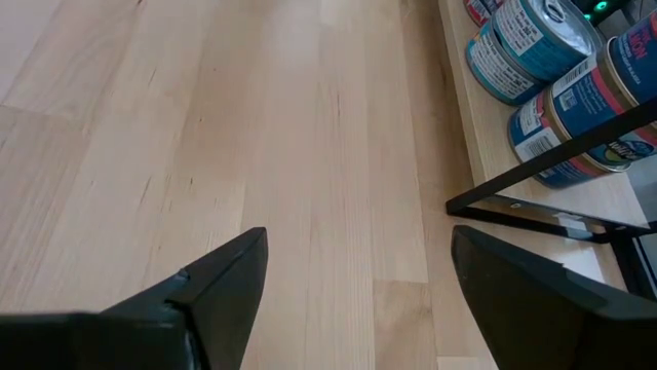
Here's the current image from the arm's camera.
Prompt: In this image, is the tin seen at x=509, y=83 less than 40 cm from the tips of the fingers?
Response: Yep.

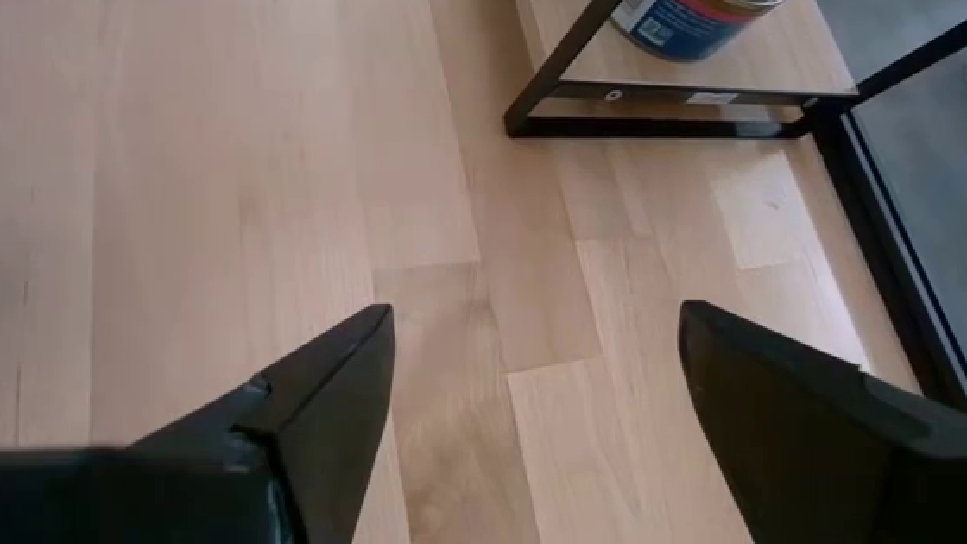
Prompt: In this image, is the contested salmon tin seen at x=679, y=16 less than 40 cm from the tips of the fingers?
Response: Yep.

